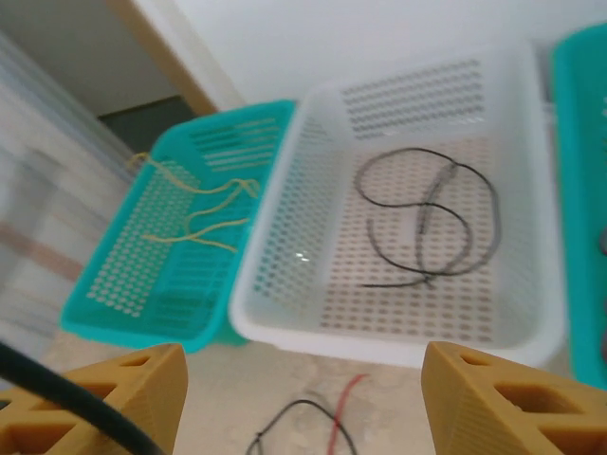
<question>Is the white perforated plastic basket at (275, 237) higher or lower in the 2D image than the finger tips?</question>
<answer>higher</answer>
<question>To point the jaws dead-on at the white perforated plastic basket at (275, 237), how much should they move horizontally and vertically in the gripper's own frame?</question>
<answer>left: 1.3 inches, down: 4.7 inches</answer>
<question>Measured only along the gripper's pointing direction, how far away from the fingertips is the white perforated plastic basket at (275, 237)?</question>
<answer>approx. 11.2 inches</answer>
